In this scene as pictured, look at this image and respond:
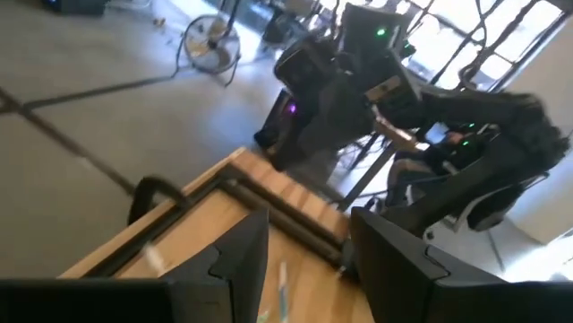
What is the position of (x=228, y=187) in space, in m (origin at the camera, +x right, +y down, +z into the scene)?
(-0.127, 0.049, 0.620)

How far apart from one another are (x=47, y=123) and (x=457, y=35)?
4.264 m

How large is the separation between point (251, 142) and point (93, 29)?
1889mm

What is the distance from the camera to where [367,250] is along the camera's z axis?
0.288 feet

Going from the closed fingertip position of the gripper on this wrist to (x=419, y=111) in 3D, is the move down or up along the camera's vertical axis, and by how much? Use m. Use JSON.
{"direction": "up", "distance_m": 0.085}

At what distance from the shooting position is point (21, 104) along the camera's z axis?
5.439ft

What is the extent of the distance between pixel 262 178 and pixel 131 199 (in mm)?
1122

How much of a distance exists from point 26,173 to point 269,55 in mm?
3864

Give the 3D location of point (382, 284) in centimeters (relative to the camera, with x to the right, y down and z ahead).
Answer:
(2.6, 3.3, 7.8)

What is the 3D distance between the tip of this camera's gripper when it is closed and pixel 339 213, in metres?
0.674

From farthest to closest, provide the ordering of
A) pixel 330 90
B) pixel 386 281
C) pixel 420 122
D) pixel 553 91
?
pixel 553 91, pixel 420 122, pixel 330 90, pixel 386 281

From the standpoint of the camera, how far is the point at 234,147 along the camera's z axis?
2310 mm

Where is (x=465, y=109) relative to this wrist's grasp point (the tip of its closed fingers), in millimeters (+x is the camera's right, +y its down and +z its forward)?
(226, -92, 275)

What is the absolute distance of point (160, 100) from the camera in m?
2.352

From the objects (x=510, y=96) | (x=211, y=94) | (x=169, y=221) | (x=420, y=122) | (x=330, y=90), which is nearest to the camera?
(x=330, y=90)

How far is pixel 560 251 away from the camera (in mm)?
3722

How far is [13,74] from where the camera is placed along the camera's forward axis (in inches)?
71.11

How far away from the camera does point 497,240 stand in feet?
10.726

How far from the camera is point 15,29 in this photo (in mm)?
2165

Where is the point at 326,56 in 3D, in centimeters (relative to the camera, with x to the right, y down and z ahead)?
(3.8, -10.7, 28.7)

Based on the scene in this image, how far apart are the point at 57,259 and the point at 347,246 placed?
1.199 m

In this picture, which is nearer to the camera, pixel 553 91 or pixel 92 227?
pixel 92 227

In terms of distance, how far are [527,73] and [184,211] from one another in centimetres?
481.7

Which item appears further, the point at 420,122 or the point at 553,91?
the point at 553,91

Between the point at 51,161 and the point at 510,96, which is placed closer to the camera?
the point at 510,96

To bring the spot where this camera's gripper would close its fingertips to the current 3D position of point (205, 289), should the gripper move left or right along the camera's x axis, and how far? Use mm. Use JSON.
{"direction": "left", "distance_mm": 22}

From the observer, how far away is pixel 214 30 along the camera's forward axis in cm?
299.2
